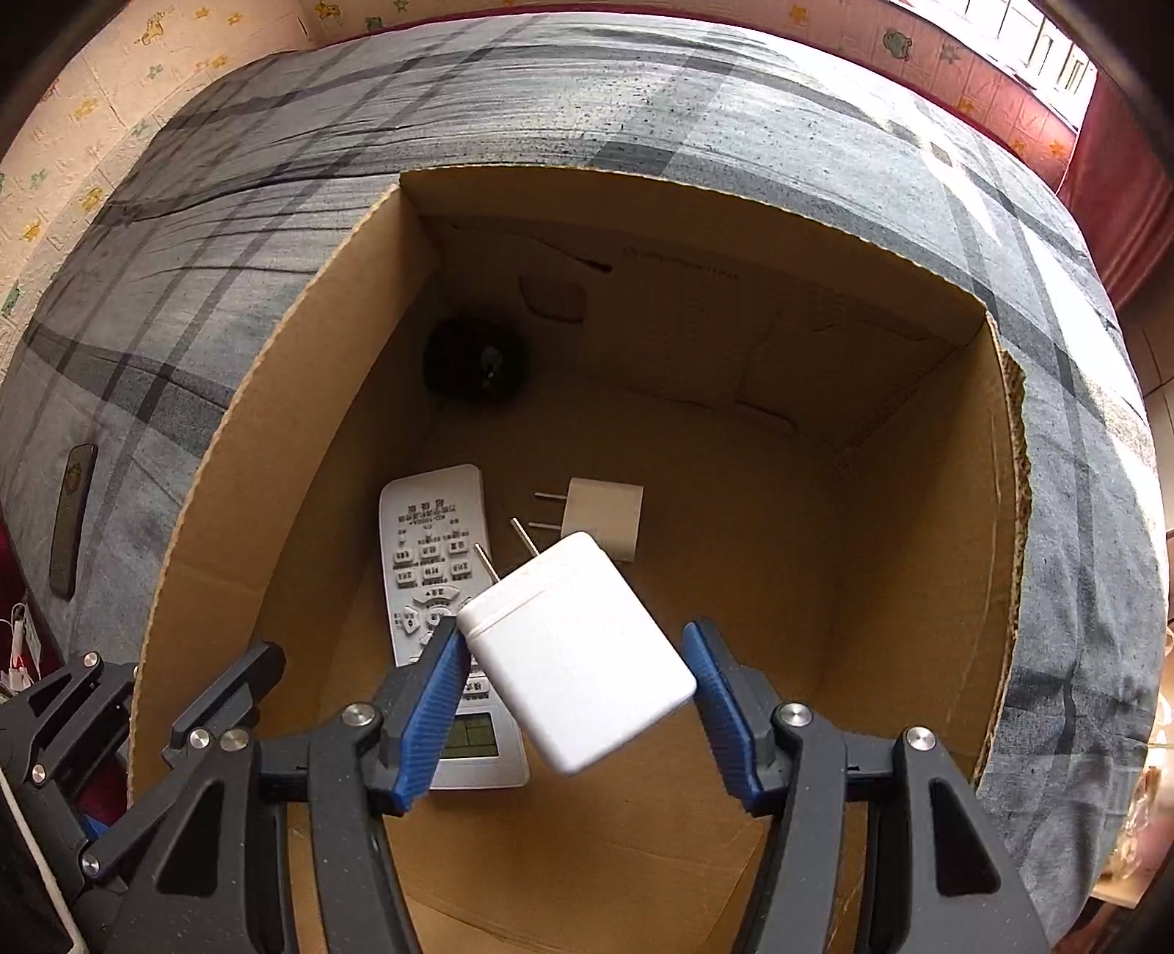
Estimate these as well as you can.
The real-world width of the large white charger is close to 0.04 meters.
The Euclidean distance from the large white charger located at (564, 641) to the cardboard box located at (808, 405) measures 0.15 meters.
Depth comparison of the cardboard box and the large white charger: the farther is the cardboard box.
